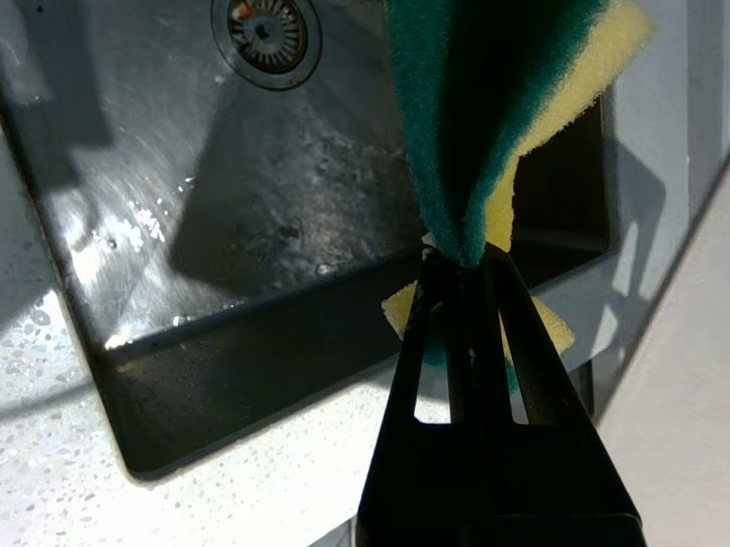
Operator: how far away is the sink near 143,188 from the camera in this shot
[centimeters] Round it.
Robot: around 49 cm
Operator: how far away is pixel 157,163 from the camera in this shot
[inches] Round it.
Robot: around 20 in
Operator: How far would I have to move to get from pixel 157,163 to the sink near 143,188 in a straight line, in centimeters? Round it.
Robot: around 3 cm
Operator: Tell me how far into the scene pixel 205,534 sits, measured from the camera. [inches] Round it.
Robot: around 13 in
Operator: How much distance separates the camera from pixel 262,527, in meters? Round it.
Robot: around 0.34 m
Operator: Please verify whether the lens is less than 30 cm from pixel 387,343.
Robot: no
